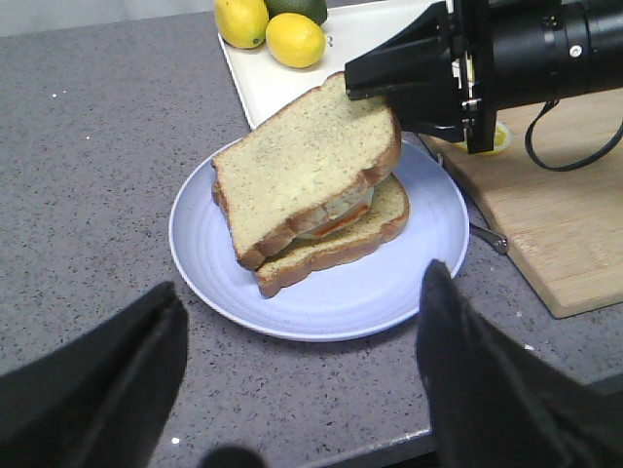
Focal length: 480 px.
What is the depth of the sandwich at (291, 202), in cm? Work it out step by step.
Real size ≈ 13.7 cm
Edge pixels: (231, 241), (400, 132)
Size in the image = sqrt((400 - 231)^2 + (241 - 132)^2) = 201 px
Distance = focal length * real size / size in the image = 480 * 13.7 / 201 = 32.7 cm
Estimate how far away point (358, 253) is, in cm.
35.8
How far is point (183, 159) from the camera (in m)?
0.461
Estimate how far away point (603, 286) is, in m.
0.326
